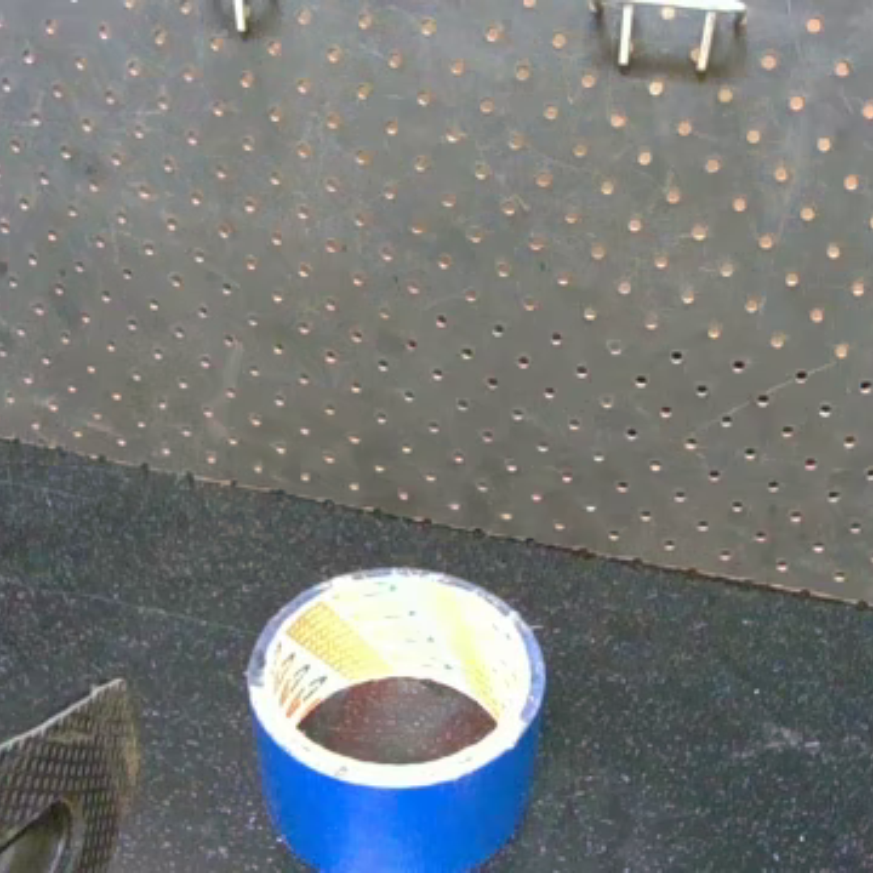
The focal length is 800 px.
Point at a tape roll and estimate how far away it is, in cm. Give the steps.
Position in the image: (394, 801)
Edges: (253, 720), (541, 720)
Span in pixels = 541 - 253 = 288 px
Physical span: about 8.2 cm
Distance from the camera = focal length * physical span / span in pixels = 800 * 8.2 / 288 = 22.8 cm
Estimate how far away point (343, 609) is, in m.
0.27
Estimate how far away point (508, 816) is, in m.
0.24
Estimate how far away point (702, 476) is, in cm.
35.3
